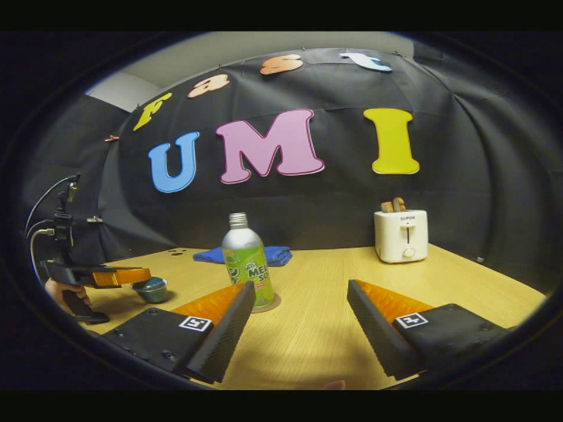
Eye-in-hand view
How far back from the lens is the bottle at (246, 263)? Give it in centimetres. 23.5 cm
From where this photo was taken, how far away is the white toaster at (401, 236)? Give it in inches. 13.8 in
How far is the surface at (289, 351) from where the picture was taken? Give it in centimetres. 13.6 cm
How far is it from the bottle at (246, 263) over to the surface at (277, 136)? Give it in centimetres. 46.7 cm
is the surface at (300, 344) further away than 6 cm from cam Yep
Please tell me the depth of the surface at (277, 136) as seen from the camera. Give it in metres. 0.531 m
